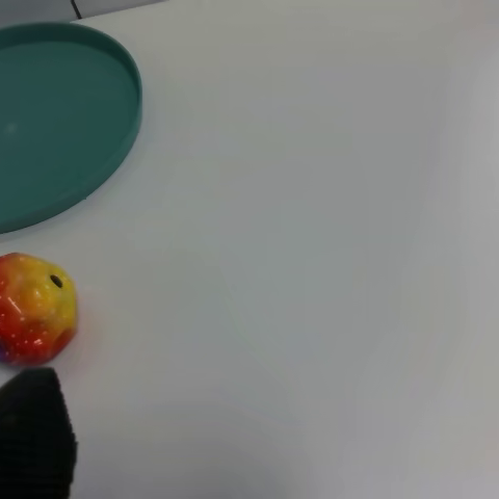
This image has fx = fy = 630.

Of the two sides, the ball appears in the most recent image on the left.
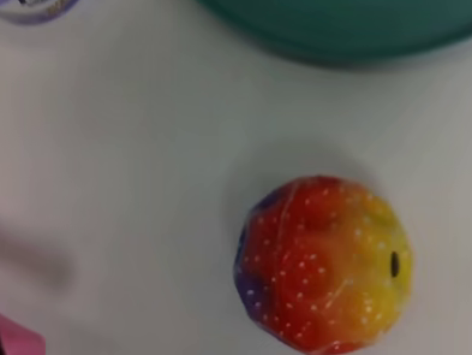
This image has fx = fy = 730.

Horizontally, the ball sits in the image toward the right.
